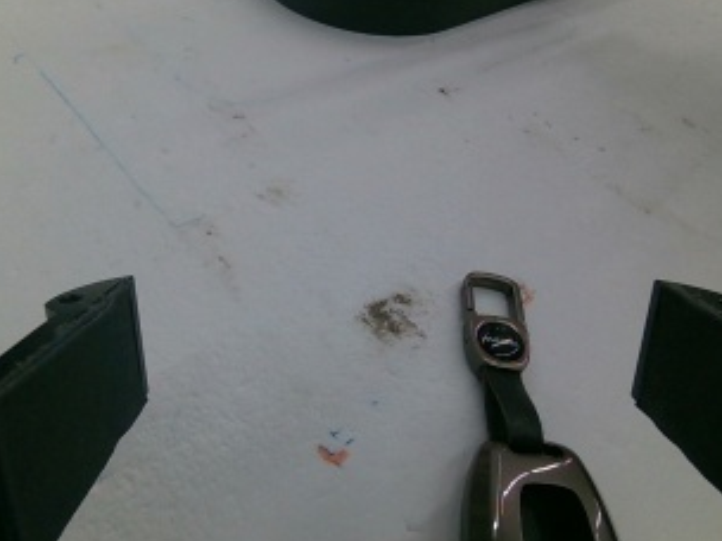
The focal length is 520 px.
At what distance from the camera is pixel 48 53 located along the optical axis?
256 mm

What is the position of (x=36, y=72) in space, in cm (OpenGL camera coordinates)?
(-15.9, 9.8, -24.5)

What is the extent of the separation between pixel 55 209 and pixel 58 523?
15.9 cm

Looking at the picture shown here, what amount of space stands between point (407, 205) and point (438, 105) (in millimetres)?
85

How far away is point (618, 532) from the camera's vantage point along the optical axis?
150 mm

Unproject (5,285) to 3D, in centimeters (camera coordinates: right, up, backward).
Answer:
(-12.0, -0.5, -16.8)

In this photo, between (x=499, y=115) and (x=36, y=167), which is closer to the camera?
(x=36, y=167)

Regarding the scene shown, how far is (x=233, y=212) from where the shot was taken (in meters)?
0.206

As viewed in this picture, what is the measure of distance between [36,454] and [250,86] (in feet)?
0.775

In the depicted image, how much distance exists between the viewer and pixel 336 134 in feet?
0.819

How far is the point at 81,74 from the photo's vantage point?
0.818 ft

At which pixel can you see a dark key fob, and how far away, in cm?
[533, 511], 13.5 cm

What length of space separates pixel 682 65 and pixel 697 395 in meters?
0.363

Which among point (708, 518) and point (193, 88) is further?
point (193, 88)

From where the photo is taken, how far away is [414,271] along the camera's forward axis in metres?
0.201

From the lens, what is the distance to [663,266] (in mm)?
226

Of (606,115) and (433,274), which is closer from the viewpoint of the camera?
(433,274)

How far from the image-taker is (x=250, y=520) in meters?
0.136
